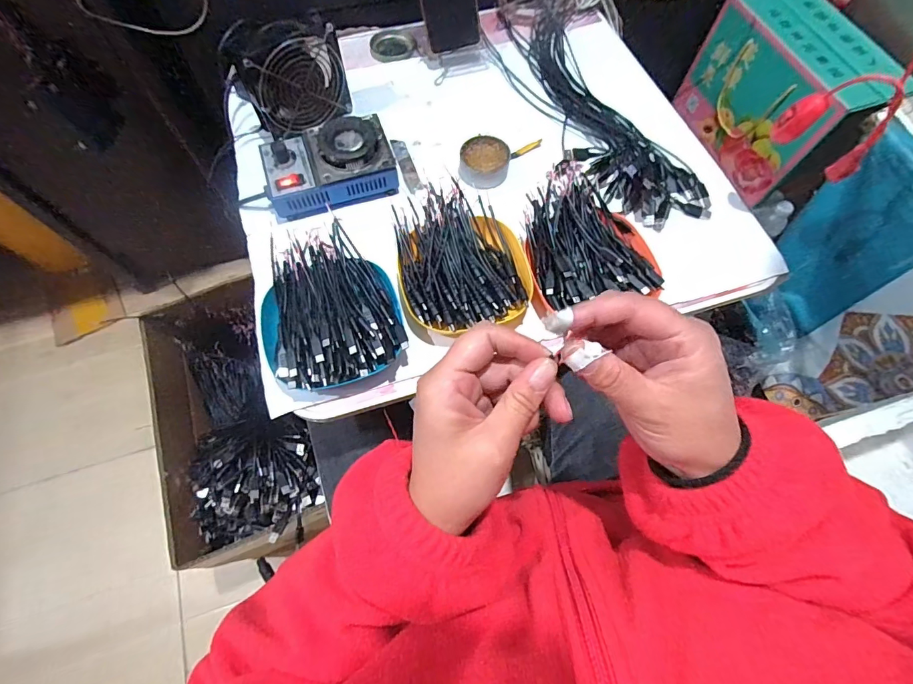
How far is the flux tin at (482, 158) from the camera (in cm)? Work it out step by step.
Edge pixels: (485, 135), (485, 189)
True size ≈ 6.9 cm
Size in the image = 189 - 135 = 54 px
Focal length ≈ 430 px
Depth = focal length × true size / size in the image = 430 × 6.9 / 54 = 54.9 cm
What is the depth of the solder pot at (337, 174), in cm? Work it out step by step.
Edge pixels: (265, 187), (393, 153)
True size ≈ 15.9 cm
Size in the image = √((393 - 265)² + (187 - 153)²) = 132 px
Depth = focal length × true size / size in the image = 430 × 15.9 / 132 = 51.8 cm
